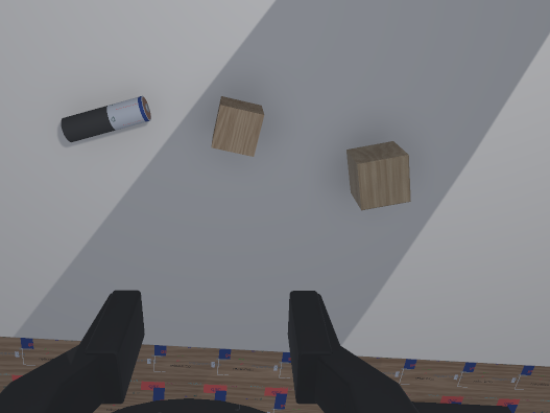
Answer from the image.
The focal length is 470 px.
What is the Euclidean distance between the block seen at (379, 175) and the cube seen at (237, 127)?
12.3 cm
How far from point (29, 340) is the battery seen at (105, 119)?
126.5 cm
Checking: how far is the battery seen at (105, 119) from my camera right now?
37.8 cm
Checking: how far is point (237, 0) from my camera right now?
37.0 cm
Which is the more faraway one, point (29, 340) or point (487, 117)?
point (29, 340)
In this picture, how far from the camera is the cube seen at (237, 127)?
37.5 cm
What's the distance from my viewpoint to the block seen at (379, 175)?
39.5 cm
